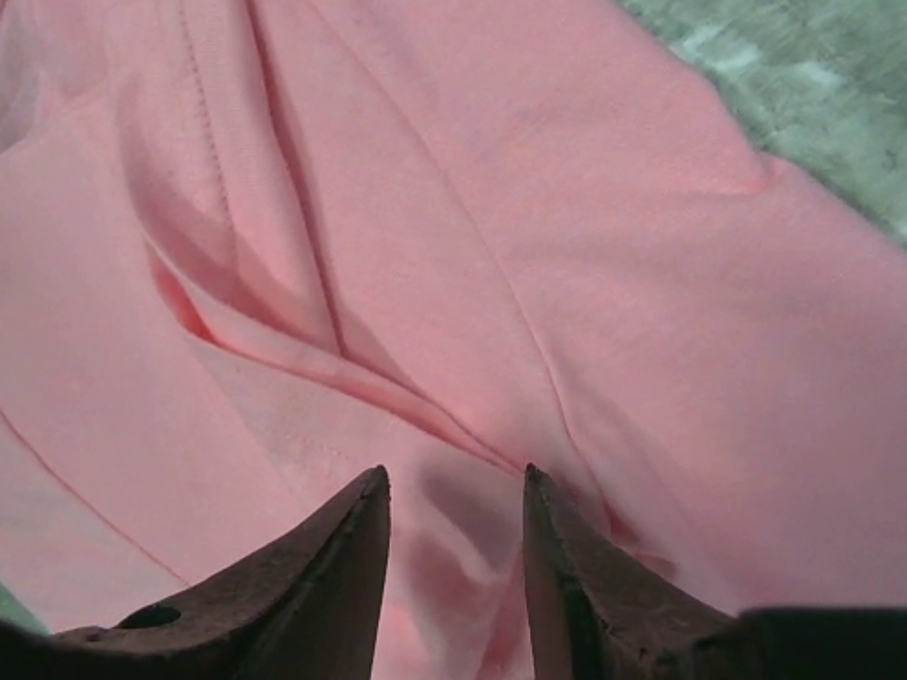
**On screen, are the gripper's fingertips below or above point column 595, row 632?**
The gripper's fingertips appear above point column 595, row 632 in the image.

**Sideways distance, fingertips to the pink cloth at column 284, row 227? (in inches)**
It comes to 1.6 inches to the left.

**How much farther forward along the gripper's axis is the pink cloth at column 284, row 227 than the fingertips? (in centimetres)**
5.7 centimetres ahead.

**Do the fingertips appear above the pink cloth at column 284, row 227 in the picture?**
No.

